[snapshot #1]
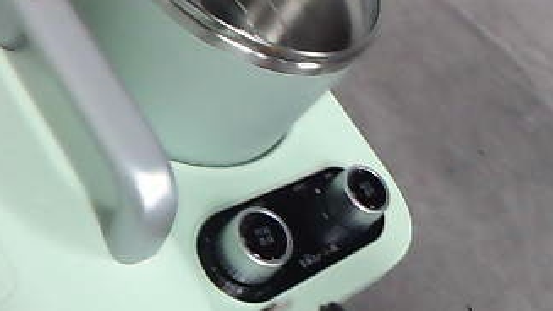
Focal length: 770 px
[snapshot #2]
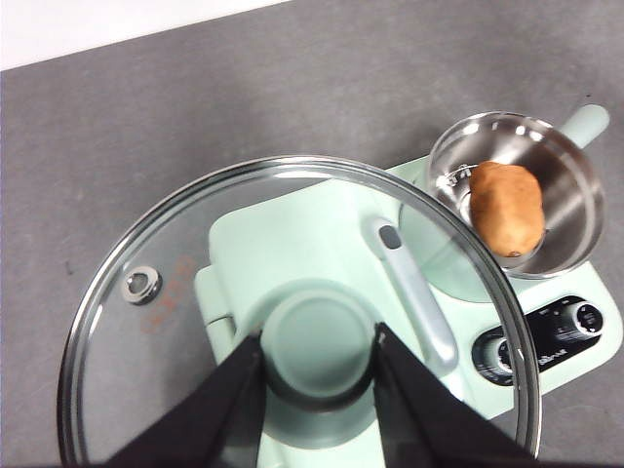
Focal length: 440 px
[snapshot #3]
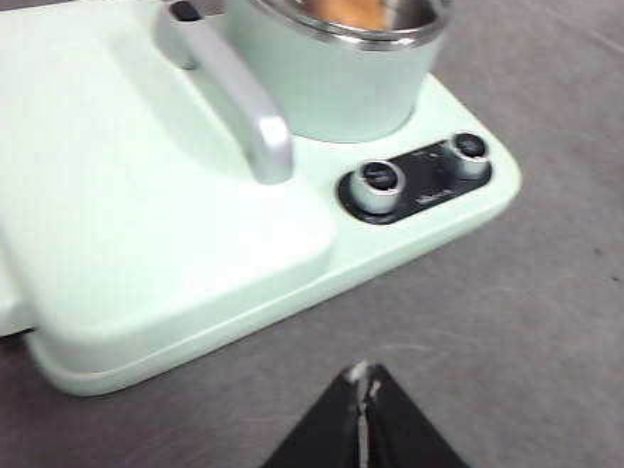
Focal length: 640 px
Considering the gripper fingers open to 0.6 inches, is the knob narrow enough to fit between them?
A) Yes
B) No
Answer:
B) No
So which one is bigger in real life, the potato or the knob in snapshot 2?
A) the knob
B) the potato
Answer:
B) the potato
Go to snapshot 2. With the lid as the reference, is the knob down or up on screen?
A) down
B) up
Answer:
A) down
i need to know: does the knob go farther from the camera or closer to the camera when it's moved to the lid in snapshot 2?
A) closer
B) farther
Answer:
A) closer
